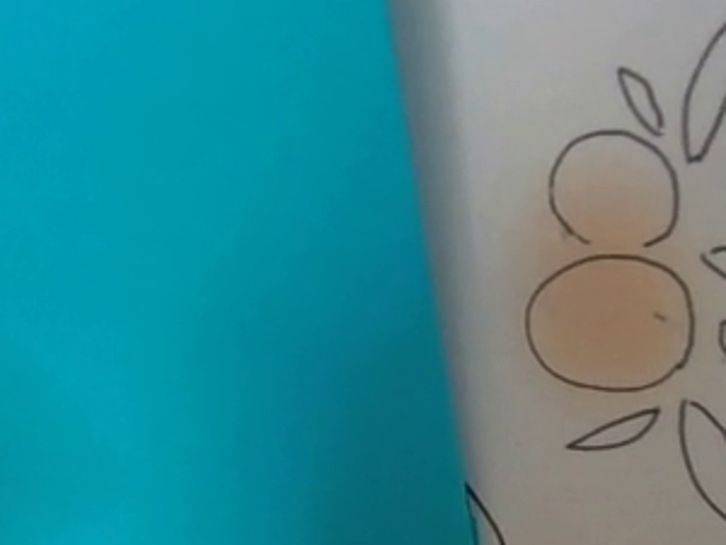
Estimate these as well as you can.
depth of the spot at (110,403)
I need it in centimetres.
Approx. 9.7 cm.
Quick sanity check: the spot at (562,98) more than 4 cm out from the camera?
Yes.
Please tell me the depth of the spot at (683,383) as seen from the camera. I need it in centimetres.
Approx. 7.2 cm.
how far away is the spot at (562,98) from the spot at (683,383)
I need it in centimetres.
Approx. 2.3 cm.
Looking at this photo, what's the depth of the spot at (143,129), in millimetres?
Approx. 90 mm.
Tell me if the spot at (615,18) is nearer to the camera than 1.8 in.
No.
